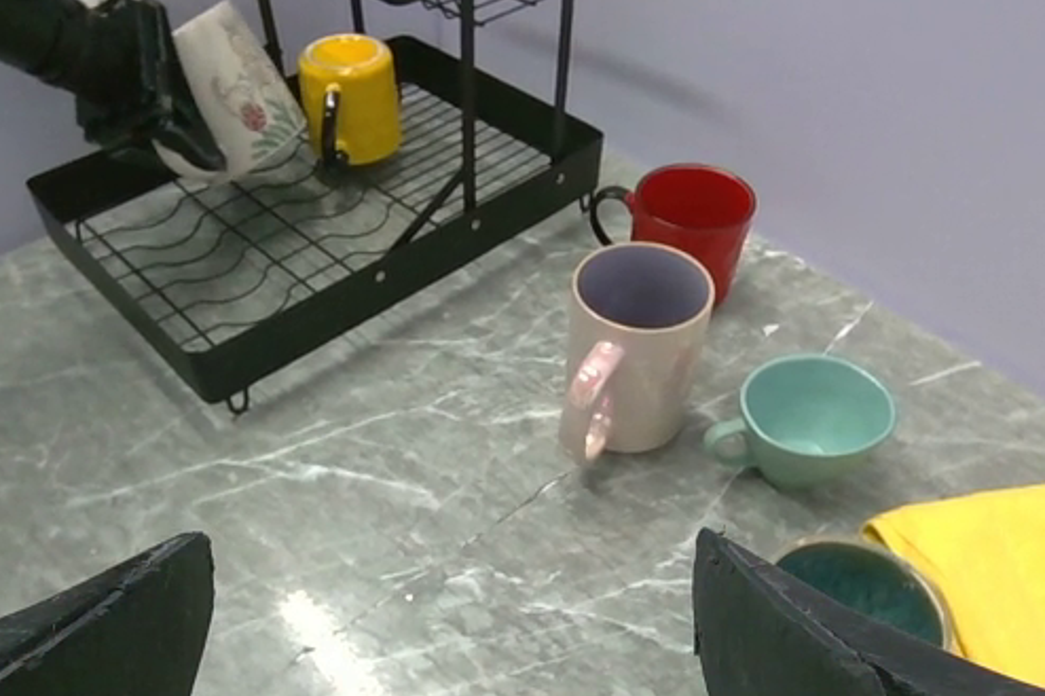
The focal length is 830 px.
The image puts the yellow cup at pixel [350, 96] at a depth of 72 cm.
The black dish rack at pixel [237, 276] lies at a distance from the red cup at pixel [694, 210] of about 38 cm.
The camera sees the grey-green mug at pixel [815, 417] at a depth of 56 cm.
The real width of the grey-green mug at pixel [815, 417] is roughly 8 cm.
